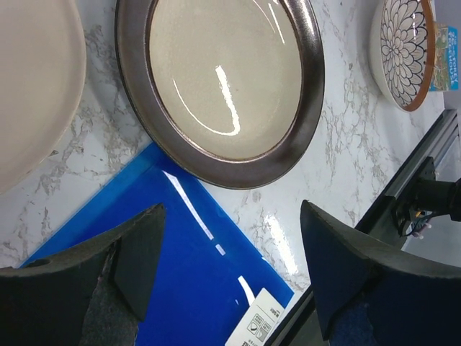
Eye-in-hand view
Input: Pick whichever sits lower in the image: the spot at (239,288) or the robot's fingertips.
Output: the spot at (239,288)
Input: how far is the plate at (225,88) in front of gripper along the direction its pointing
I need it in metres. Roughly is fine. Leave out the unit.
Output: 0.16
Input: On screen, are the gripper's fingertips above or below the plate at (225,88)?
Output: below
